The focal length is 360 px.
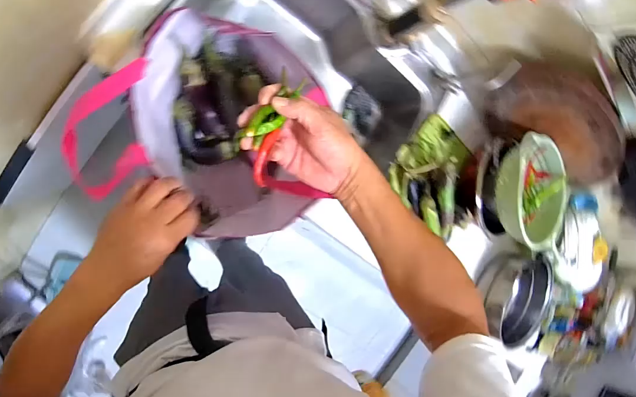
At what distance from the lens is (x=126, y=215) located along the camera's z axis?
1.105 ft

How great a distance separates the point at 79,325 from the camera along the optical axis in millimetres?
320

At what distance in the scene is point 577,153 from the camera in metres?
0.70

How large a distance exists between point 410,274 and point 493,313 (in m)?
0.63

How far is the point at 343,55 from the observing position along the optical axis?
0.91 metres

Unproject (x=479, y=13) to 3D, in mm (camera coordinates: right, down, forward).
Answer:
(360, -364, 634)

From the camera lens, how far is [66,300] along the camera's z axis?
312mm

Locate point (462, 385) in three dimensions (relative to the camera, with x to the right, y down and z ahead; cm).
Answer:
(13.2, 16.2, 26.8)

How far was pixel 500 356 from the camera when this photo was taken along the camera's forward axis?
0.31 metres

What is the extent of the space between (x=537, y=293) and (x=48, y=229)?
173.3 centimetres

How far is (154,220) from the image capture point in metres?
0.35

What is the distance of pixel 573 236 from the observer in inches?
33.83

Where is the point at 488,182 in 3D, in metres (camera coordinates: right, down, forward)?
(0.430, -0.027, 0.835)

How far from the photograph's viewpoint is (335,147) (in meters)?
0.39
